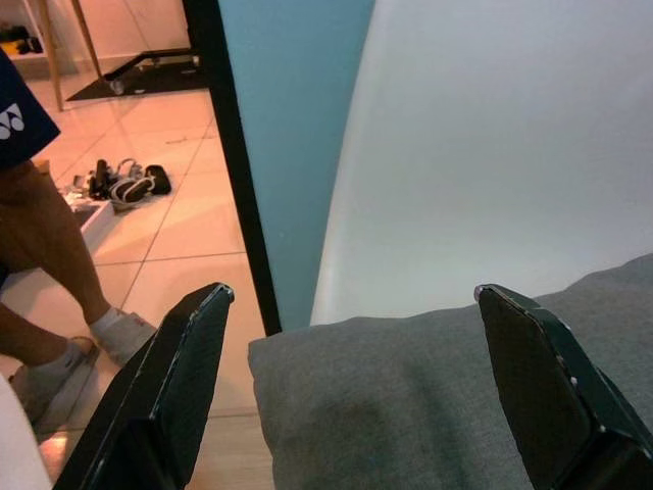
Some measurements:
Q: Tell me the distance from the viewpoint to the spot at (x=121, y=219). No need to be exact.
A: The spot at (x=121, y=219) sits about 138 centimetres away.
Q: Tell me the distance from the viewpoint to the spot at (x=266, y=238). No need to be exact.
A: The spot at (x=266, y=238) sits about 52 centimetres away.
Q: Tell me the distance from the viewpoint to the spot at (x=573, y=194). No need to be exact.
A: The spot at (x=573, y=194) sits about 36 centimetres away.
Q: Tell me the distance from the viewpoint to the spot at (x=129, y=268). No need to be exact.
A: The spot at (x=129, y=268) sits about 117 centimetres away.
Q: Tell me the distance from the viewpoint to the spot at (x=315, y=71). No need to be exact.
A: The spot at (x=315, y=71) sits about 40 centimetres away.
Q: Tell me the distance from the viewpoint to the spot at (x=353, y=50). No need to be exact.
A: The spot at (x=353, y=50) sits about 39 centimetres away.
